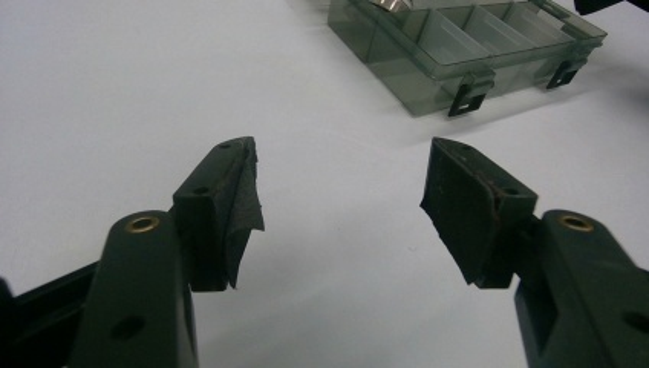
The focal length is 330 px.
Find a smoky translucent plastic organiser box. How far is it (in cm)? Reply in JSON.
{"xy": [453, 52], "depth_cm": 23.6}
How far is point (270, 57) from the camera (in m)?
0.24
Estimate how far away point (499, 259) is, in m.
0.08
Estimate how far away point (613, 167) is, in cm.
23.7
